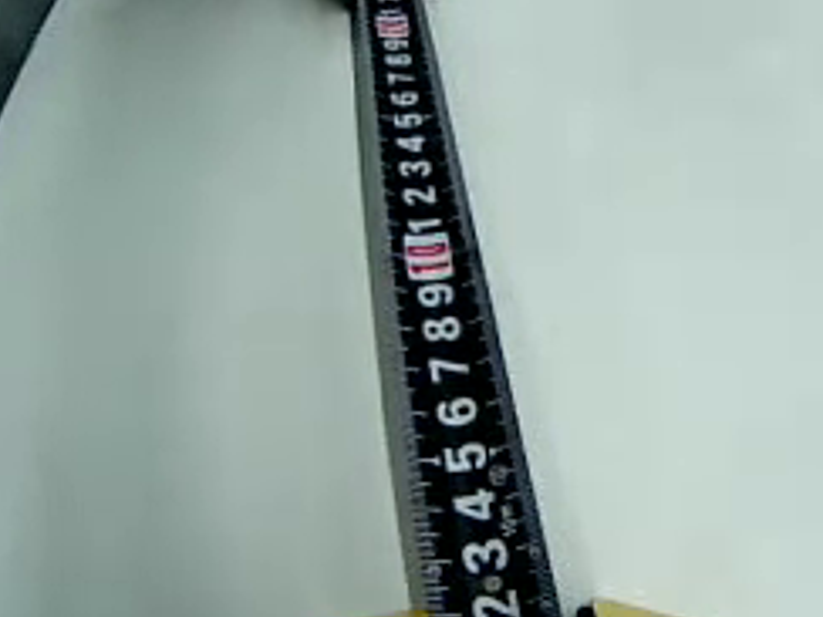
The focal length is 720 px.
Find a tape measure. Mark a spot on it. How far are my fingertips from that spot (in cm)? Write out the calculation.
Where the fingertips would meet: pixel (510, 606), depth ≈ 12.5 cm
Tape measure: pixel (480, 564), depth ≈ 12.5 cm
Forward = object depth - fingertip depth = 12.5 - 12.5 = 0.0 cm
Right of the fingertips ≈ -0.6 cm
Down from the fingertips ≈ -0.9 cm
Total distance = √(forward² + right² + down²) = √(0.0² + (-0.6)² + (-0.9)²) = 1.1 cm
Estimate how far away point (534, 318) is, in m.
0.167
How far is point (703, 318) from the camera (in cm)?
16.3
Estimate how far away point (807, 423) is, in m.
0.145
